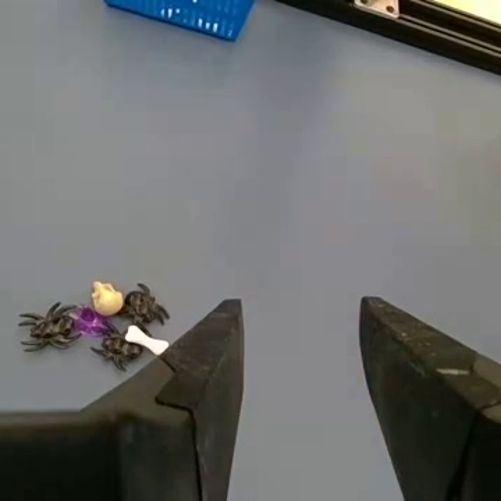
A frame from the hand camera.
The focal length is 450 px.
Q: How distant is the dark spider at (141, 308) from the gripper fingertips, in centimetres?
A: 17.7 cm
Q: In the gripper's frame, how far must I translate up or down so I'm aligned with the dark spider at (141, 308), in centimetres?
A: 7.0 cm down
